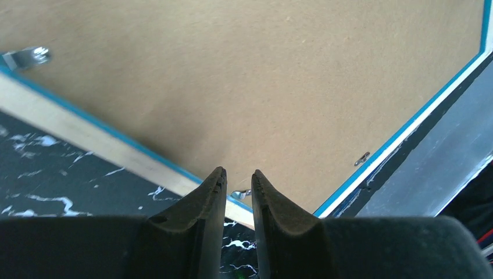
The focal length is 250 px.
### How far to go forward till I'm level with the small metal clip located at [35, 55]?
19 mm.

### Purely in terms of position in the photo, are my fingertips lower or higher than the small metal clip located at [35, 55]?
Lower.

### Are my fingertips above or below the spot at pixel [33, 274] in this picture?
Above.

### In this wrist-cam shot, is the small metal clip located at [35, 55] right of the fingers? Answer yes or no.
No.

